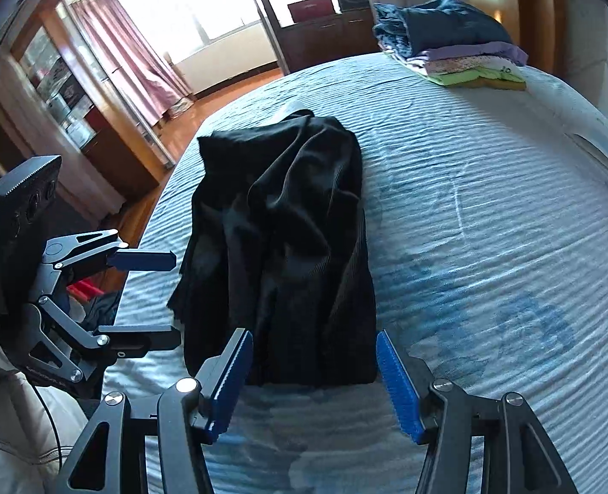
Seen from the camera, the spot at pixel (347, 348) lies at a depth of 14.7 cm.
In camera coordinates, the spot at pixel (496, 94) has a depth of 28.9 cm.
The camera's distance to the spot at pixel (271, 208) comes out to 19.9 cm.
